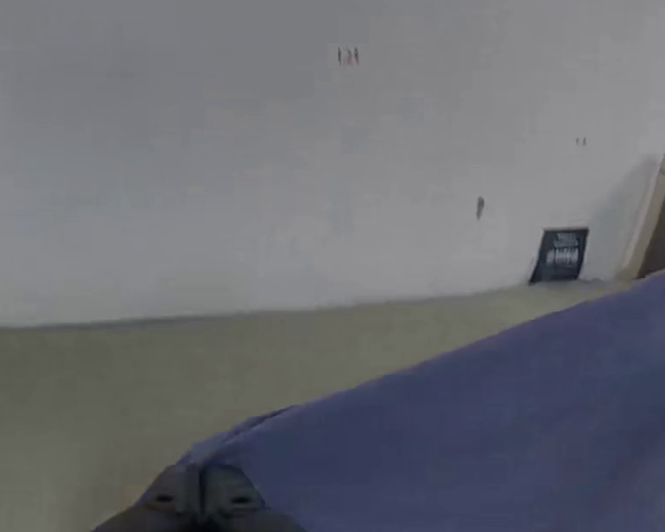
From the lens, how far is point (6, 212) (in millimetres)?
703

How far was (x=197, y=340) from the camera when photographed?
0.843 m

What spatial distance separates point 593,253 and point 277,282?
0.908 meters

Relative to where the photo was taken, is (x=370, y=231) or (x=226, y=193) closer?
(x=226, y=193)

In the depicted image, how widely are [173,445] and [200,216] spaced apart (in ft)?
1.323

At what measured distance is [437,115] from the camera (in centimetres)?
90.6

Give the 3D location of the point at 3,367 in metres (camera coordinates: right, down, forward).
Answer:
(-0.545, 0.177, 0.681)

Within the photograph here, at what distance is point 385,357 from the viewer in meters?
0.871

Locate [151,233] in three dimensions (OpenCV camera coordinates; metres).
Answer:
(-0.318, -0.058, 0.824)

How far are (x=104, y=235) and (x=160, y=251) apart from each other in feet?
0.348

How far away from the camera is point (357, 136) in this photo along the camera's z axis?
870 millimetres

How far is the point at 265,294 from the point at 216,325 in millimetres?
127

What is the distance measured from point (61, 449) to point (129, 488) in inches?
4.75

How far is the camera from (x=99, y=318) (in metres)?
0.867

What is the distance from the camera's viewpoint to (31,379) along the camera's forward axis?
2.206 ft

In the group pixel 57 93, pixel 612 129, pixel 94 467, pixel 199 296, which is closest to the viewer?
pixel 94 467

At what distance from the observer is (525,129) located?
3.271ft

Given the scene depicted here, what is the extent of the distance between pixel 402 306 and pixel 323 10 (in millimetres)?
598

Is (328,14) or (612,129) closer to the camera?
(328,14)

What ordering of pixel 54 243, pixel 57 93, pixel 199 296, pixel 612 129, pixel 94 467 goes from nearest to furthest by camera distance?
pixel 94 467 < pixel 57 93 < pixel 54 243 < pixel 199 296 < pixel 612 129

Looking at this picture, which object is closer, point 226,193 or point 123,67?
point 123,67

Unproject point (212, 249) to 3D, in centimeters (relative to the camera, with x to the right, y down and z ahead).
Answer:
(-22.0, -3.1, 88.0)

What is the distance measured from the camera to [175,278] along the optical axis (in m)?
0.884
